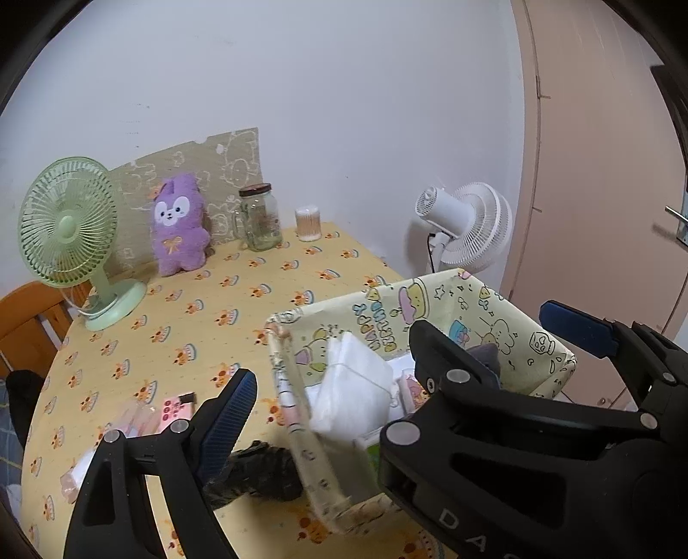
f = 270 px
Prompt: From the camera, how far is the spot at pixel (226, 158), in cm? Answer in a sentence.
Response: The estimated depth of the spot at pixel (226, 158) from the camera is 51.7 cm.

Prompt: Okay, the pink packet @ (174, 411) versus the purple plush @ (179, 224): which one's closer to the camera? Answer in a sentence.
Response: Of the pink packet @ (174, 411) and the purple plush @ (179, 224), nearest the camera position is the pink packet.

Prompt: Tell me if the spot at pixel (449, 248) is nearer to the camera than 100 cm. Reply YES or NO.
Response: YES

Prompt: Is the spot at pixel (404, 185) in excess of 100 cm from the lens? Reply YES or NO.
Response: NO

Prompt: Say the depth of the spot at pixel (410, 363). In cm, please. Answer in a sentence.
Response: Relative to the camera, the spot at pixel (410, 363) sits at a depth of 26.4 cm.

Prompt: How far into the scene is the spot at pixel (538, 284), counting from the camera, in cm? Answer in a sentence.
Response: From the lens, the spot at pixel (538, 284) is about 97.6 cm away.

